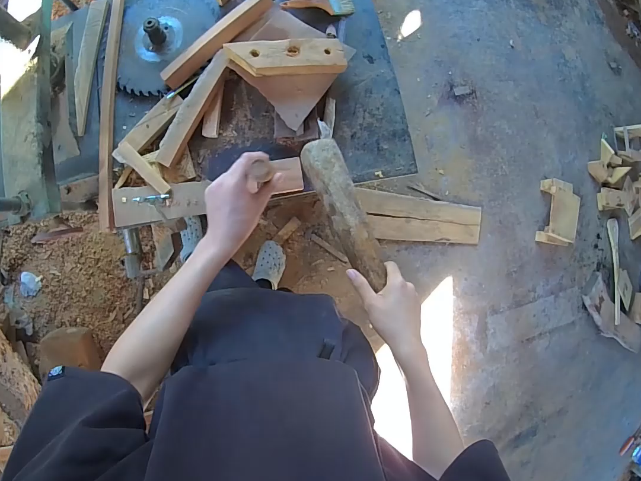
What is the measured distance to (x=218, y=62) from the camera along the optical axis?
67.6cm

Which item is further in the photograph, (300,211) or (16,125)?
(300,211)

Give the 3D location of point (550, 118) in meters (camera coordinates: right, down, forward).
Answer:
(1.316, -0.671, 1.672)

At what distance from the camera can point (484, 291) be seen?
1.68 metres

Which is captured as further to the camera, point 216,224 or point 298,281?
point 298,281

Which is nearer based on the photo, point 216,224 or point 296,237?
point 216,224

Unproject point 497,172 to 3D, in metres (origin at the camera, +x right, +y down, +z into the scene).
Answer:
(0.867, -0.322, 1.607)

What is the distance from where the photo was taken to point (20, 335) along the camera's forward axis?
1.30m

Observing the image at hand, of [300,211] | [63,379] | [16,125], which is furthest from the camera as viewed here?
[300,211]

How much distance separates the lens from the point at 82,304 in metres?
1.36

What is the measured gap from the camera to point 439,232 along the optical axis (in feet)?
5.14

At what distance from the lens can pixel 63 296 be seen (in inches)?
52.69

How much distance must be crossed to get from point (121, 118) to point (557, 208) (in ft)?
6.02

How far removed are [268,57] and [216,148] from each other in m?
0.23

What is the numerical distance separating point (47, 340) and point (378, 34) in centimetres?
162.8

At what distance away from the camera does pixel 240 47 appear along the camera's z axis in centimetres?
63.3

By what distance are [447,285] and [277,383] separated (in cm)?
139.7

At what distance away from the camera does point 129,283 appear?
1.43 m

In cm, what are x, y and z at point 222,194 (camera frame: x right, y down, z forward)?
(-13.7, -6.4, 49.9)

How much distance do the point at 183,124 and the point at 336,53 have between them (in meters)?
0.34

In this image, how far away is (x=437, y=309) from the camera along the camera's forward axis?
1.61m

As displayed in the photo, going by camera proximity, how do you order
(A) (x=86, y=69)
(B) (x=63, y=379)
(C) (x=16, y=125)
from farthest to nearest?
1. (A) (x=86, y=69)
2. (C) (x=16, y=125)
3. (B) (x=63, y=379)

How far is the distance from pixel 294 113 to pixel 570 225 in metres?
1.56
